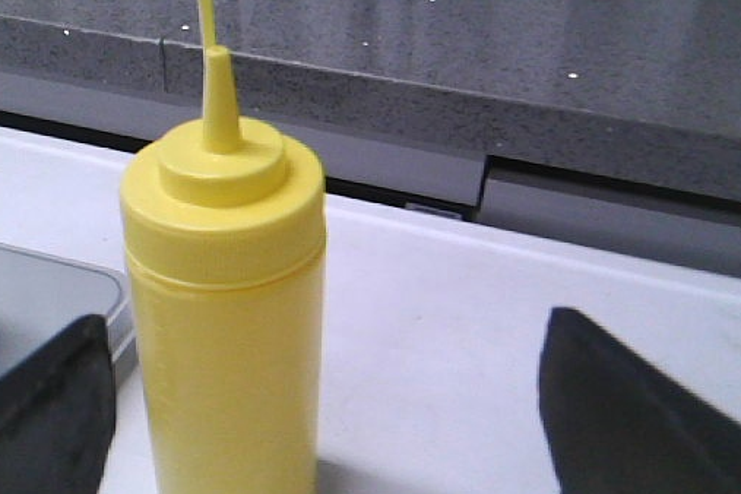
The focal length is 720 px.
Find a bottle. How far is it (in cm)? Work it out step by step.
Position in the image: (224, 193)
Endpoints: (124, 230), (325, 230)
Apparent size = 325 - 124 = 201 px
True size ≈ 5.8 cm
Distance from the camera = focal length × true size / apparent size = 720 × 5.8 / 201 = 20.8 cm
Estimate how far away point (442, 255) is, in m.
0.448
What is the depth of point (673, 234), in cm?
44.7
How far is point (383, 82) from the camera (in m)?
0.443
